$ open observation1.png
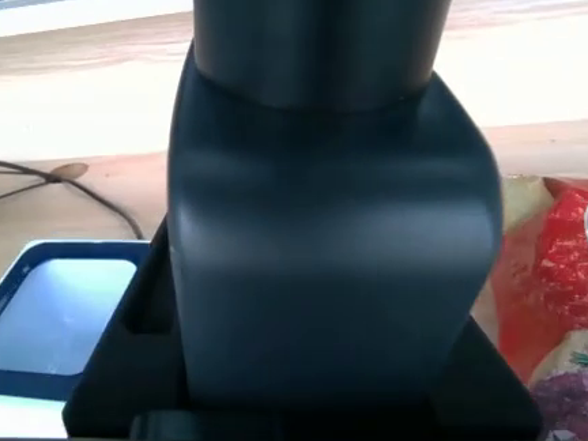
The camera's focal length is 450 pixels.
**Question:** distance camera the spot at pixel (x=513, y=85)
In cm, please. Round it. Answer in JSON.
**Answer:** {"answer_cm": 46}

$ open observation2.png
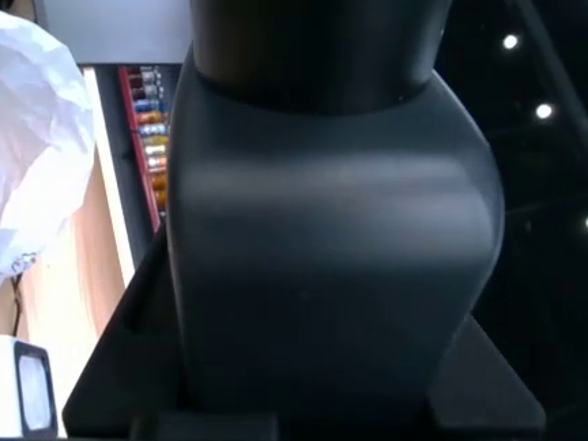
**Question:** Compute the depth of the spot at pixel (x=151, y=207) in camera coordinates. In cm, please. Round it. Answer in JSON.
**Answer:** {"answer_cm": 225}

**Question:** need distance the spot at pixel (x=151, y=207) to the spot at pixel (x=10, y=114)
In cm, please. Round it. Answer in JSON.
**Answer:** {"answer_cm": 182}

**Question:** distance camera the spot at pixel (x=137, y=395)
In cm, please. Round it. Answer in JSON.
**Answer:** {"answer_cm": 7}

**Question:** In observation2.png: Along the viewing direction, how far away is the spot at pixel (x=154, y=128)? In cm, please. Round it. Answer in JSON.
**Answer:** {"answer_cm": 242}

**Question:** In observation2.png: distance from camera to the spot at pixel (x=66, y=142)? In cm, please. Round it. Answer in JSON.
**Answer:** {"answer_cm": 51}

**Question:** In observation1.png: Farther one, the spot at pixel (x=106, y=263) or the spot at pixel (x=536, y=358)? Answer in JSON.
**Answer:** {"answer": "spot at pixel (x=106, y=263)"}

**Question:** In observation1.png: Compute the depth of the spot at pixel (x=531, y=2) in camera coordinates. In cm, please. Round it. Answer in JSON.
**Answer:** {"answer_cm": 42}

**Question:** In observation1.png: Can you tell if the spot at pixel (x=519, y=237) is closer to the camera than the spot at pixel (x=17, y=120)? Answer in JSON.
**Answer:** {"answer": true}

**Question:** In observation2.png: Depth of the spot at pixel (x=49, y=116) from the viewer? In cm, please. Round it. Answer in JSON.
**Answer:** {"answer_cm": 48}

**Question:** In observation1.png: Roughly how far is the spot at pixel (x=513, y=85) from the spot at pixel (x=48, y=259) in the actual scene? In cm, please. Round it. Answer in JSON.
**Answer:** {"answer_cm": 45}

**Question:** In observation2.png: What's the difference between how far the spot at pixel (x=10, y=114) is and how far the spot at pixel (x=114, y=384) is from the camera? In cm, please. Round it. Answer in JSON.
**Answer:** {"answer_cm": 41}

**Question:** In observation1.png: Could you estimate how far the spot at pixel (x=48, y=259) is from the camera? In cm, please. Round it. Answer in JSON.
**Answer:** {"answer_cm": 23}

